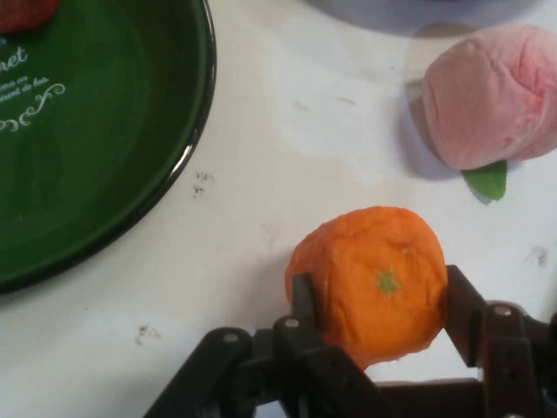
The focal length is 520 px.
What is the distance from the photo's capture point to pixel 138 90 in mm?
267

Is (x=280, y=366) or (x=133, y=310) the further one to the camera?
(x=133, y=310)

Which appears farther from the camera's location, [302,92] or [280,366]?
[302,92]

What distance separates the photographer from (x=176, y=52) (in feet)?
0.856

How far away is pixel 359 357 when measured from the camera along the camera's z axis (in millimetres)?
160

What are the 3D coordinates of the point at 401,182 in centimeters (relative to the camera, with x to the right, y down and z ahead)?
(6.4, -1.4, 27.8)

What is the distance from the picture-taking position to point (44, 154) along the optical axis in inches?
9.88

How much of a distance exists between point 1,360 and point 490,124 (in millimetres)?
237

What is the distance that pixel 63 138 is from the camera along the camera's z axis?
0.255m

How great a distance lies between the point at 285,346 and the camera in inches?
4.92

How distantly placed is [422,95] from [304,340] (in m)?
0.192

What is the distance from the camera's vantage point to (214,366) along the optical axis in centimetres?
12.0

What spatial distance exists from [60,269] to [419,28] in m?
0.234

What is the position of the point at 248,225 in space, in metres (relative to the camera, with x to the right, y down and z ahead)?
(-0.015, 0.009, 0.258)

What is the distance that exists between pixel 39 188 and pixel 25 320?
0.060 m

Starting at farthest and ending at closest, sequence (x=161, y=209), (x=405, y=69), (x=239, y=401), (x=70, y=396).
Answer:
(x=405, y=69) > (x=161, y=209) > (x=70, y=396) > (x=239, y=401)

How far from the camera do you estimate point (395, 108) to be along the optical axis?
0.954ft

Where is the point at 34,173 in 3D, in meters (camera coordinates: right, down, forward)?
(-0.114, -0.016, 0.247)

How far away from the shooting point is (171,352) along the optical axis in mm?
235

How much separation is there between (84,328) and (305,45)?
0.185 metres

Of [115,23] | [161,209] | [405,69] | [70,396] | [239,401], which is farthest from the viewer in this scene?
[405,69]

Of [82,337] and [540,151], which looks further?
[540,151]

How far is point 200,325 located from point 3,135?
12.9 cm
